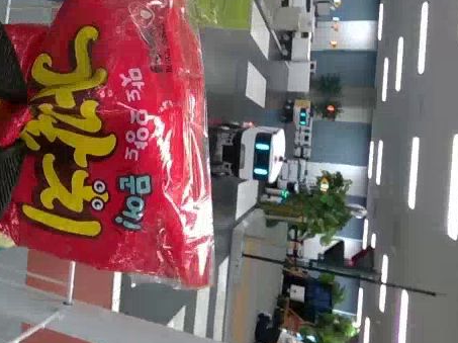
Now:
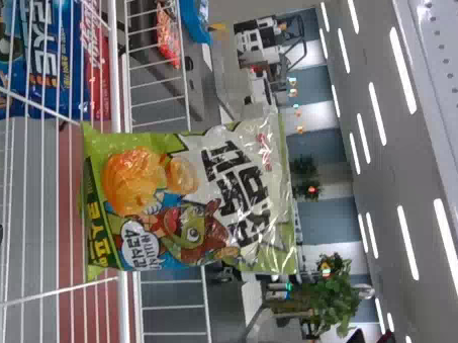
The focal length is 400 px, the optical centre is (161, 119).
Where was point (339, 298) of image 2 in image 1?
[330, 212]
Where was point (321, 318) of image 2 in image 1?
[308, 226]
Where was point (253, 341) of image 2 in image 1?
[239, 233]
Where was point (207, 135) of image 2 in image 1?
out of view
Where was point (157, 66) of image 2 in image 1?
out of view
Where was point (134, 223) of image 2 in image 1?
out of view
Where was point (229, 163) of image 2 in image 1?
out of view
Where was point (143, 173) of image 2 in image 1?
out of view
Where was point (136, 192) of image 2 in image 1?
out of view
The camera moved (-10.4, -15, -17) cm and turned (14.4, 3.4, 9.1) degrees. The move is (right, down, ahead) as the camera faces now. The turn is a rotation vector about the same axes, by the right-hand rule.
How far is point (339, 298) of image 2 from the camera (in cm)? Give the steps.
In image 1: (330, 212)
Lens distortion: small
Without the rotation = (330, 212) rotated by (-14.4, -3.4, -9.1) degrees = (337, 293)
Shift in y = 293 - 298 = -5 px, too small to triangulate
Depth ≈ 586.6 cm
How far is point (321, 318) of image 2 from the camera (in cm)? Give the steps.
In image 1: (308, 226)
Lens distortion: small
Without the rotation = (308, 226) rotated by (-14.4, -3.4, -9.1) degrees = (319, 314)
Shift in y = 314 - 318 = -4 px, too small to triangulate
Depth ≈ 586.5 cm
